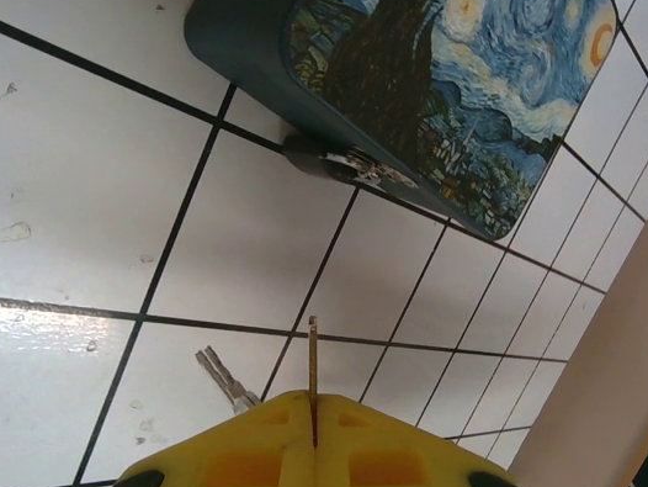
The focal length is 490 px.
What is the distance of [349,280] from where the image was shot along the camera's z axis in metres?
0.315

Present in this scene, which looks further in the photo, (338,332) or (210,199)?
(338,332)

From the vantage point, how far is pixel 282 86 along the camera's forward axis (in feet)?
0.516

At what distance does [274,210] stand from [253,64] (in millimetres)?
107

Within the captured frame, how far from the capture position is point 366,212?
300 mm

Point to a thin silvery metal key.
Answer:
[313,355]

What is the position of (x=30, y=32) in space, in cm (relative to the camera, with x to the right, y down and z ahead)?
(-10.1, -7.2, 16.1)

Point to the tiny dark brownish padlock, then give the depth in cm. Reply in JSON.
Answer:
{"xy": [345, 167], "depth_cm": 22.3}

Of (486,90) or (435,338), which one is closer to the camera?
(486,90)

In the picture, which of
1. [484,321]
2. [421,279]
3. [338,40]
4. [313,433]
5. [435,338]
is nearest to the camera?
[313,433]

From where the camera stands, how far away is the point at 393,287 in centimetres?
34.7

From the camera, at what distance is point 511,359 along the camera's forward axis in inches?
20.79

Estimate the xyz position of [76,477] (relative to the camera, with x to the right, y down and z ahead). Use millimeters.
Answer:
(-127, 120, 244)

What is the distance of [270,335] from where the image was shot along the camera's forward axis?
290 mm

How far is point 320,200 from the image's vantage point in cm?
27.3

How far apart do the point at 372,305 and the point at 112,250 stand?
18.5 centimetres

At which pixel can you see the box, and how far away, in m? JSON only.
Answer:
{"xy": [453, 77], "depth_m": 0.185}

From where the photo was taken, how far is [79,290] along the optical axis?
20.7cm

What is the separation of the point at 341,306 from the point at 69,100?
0.661 feet

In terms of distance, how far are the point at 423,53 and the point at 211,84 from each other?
0.092 metres
